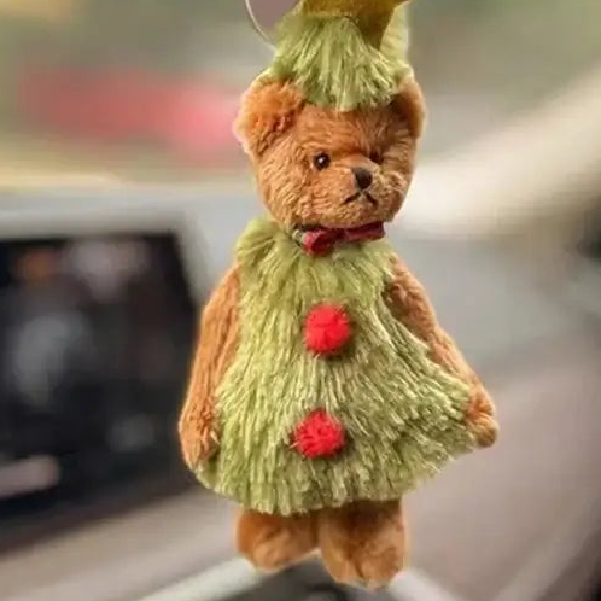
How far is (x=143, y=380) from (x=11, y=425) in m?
0.09

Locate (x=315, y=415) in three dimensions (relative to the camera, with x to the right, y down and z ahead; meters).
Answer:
(0.00, 0.03, 0.32)

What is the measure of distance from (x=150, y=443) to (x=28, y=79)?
12.0 inches

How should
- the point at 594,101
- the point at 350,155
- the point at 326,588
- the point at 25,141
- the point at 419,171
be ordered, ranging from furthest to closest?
the point at 594,101
the point at 25,141
the point at 326,588
the point at 419,171
the point at 350,155

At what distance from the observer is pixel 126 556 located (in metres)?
0.73

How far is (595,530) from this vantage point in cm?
107

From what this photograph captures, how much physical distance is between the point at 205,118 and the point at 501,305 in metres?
0.34

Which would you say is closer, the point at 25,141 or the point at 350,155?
the point at 350,155

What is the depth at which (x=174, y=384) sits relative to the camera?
79 cm

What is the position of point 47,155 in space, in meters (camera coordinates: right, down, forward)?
(-0.17, -0.10, 0.90)

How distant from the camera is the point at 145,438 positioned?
0.80 metres

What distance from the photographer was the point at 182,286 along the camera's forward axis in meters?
0.81

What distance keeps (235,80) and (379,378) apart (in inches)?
9.8

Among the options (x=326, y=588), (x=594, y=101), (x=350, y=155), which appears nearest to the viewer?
(x=350, y=155)

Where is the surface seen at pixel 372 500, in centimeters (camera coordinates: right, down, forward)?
(2, 5, 34)

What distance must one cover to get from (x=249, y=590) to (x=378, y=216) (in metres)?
0.43

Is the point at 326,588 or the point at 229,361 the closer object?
the point at 229,361

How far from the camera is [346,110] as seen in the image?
32 cm

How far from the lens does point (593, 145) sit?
132cm

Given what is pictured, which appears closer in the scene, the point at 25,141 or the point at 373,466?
the point at 373,466

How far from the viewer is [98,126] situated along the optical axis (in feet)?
3.17

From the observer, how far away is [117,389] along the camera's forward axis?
0.80 m

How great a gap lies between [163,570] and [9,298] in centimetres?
18
